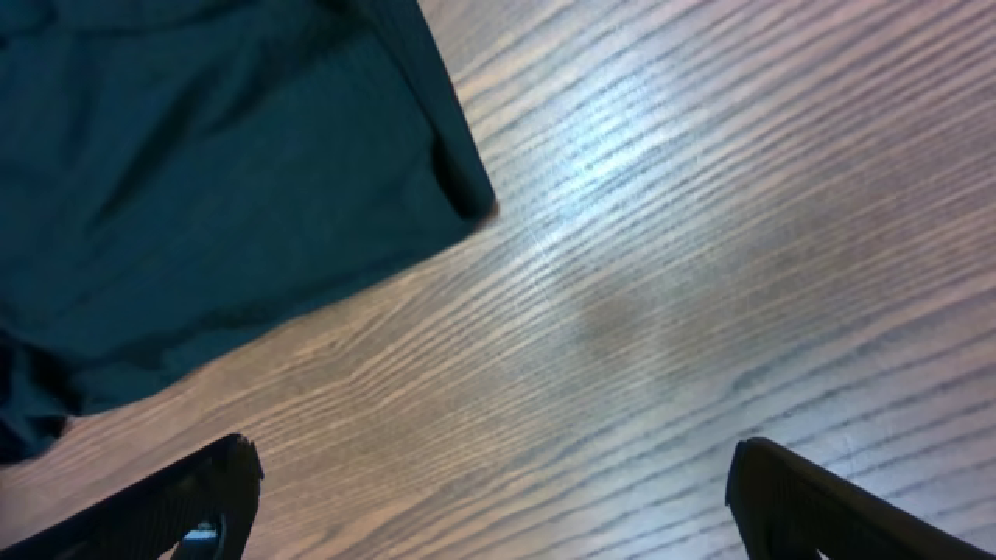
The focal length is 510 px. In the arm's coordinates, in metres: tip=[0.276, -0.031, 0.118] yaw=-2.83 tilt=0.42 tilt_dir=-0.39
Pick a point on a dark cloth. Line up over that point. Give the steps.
Dark cloth: pixel (240, 164)
Spot straight below the gripper: (591, 314)
Offset right in the image ≈ -0.188 m
Offset up in the image ≈ 0.066 m
Image right, in the arm's axes = (cos(yaw), sin(yaw)) = (cos(-2.83), sin(-2.83)) = (-0.952, -0.307)
Image up, in the arm's axes = (-sin(yaw), cos(yaw)) = (0.307, -0.952)
Move = offset right · image right + offset up · image up = -0.188 · (-0.952, -0.307) + 0.066 · (0.307, -0.952) = (0.199, -0.005) m
Target = tip + move = (0.276, -0.031) + (0.199, -0.005) = (0.475, -0.036) m
Length of the move = √(0.199² + (-0.005)²) = 0.199 m
Lined up already (within 0.02 m)? 0.199 ≥ 0.02, so no
